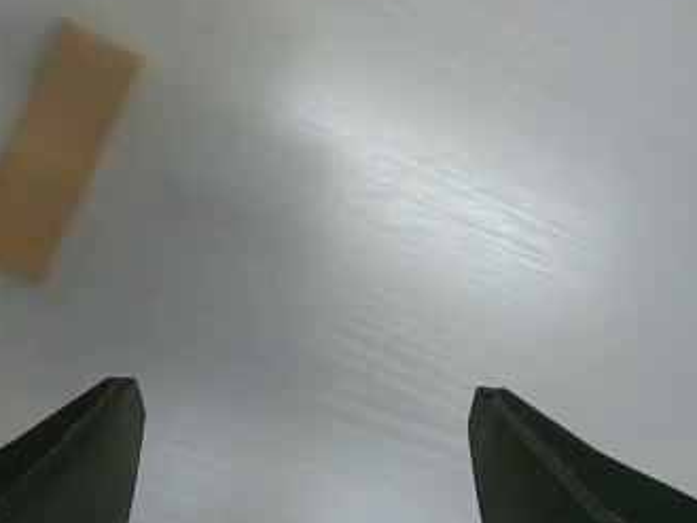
The surface at (x=157, y=244) sits 259 millimetres from the camera.
The estimated distance from the surface at (x=522, y=22) to the surface at (x=157, y=244) is 133 millimetres.
The camera sees the surface at (x=115, y=233) at a depth of 257 millimetres.
Seen from the camera, the surface at (x=151, y=56) lies at a depth of 249 millimetres.
The camera is separated from the surface at (x=15, y=193) by 238 millimetres.
Measured from the camera, the surface at (x=373, y=456) is 282 millimetres away.
